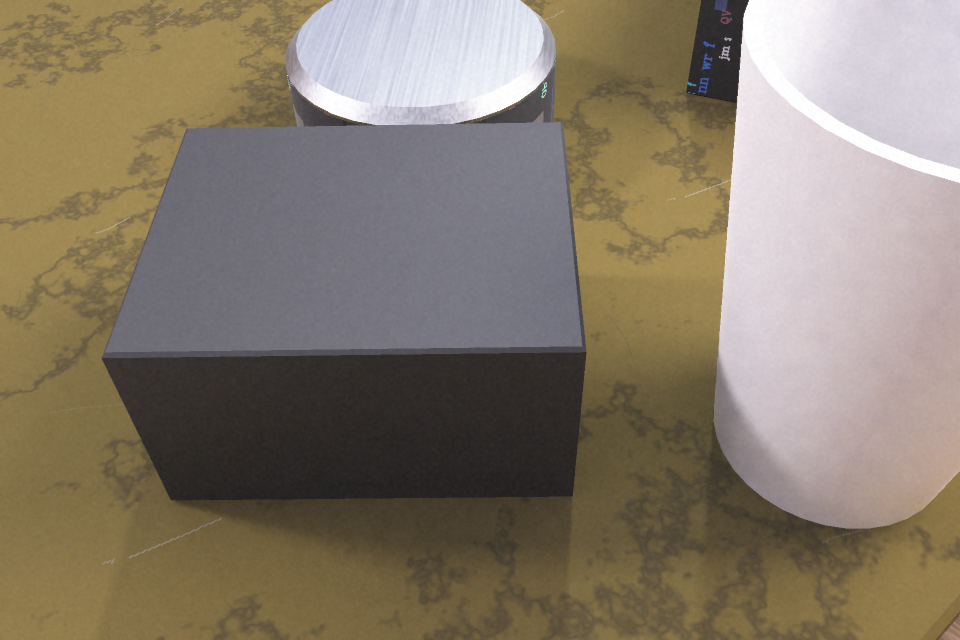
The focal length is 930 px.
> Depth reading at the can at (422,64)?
About 278 millimetres
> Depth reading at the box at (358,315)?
About 184 millimetres
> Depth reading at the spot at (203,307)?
About 186 millimetres
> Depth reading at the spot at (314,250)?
About 197 millimetres
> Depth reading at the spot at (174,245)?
About 199 millimetres
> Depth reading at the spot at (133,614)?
About 197 millimetres
